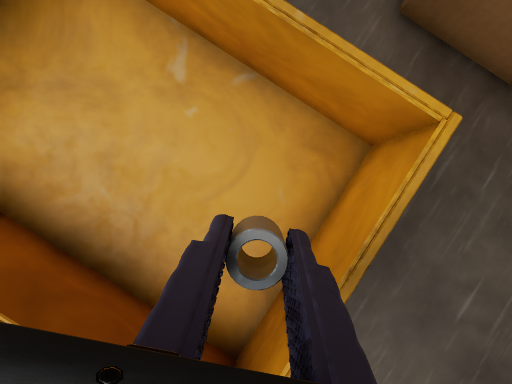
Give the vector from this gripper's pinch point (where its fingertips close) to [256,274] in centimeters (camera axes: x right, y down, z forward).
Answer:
(-0.1, 1.4, -2.2)

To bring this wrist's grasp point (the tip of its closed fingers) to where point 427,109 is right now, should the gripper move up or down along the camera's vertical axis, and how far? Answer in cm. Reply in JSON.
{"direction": "up", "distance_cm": 8.6}

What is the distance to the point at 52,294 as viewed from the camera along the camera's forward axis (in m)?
0.298

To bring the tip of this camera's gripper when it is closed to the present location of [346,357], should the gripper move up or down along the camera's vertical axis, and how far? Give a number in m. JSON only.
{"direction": "down", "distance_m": 0.018}

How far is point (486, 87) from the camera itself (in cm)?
39.5

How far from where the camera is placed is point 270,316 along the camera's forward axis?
361 mm

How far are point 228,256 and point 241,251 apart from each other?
3.2cm

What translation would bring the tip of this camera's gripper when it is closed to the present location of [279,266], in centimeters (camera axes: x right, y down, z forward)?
(1.1, 0.9, -3.0)

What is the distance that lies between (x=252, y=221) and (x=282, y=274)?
34mm

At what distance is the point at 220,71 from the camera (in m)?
0.384

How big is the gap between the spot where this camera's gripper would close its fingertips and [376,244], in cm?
9.3

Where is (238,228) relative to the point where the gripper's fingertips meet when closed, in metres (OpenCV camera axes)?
(-0.011, -0.009, -0.013)

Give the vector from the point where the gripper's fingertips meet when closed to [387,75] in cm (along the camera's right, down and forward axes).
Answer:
(9.1, -11.0, 4.0)

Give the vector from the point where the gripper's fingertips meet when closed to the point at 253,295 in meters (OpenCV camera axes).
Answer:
(-0.004, 0.084, 0.179)

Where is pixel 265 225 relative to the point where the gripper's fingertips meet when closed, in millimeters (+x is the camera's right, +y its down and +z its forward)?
(4, -11, -20)

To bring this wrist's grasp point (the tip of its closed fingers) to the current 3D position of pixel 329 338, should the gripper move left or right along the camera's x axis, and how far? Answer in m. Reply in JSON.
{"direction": "right", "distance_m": 0.021}

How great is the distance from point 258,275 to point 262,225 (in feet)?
0.085

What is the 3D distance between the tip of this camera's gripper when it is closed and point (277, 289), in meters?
0.197

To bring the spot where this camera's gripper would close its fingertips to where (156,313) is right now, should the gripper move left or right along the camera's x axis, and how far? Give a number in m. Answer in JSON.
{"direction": "left", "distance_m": 0.030}

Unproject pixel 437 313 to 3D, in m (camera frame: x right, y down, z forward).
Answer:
(0.202, 0.136, 0.395)
